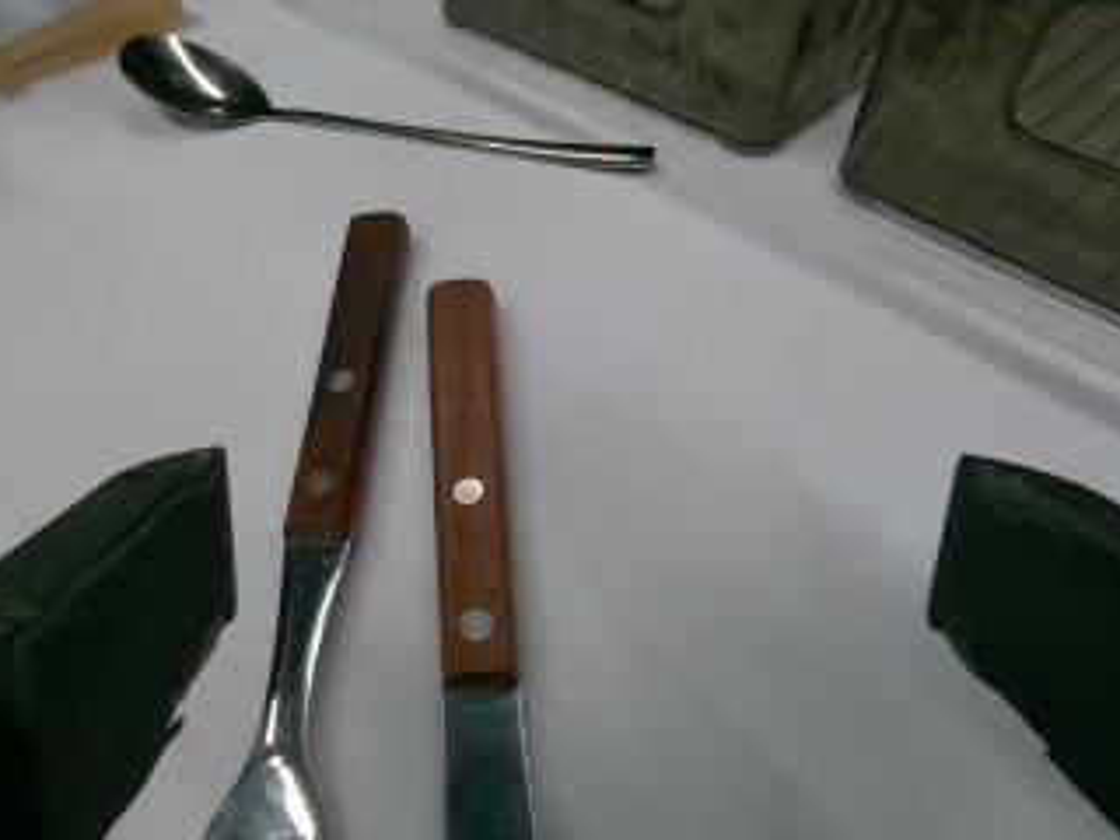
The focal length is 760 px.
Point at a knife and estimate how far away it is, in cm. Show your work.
Pixel: (463, 526)
Endpoints: (440, 561), (510, 558)
Apparent size = √((510 - 440)² + (561 - 558)²) = 70 px
True size ≈ 1.3 cm
Depth = focal length × true size / apparent size = 760 × 1.3 / 70 = 14.1 cm
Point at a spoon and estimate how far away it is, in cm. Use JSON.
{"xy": [176, 71], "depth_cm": 25.3}
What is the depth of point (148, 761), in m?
0.071
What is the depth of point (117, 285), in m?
0.209
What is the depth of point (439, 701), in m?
0.131
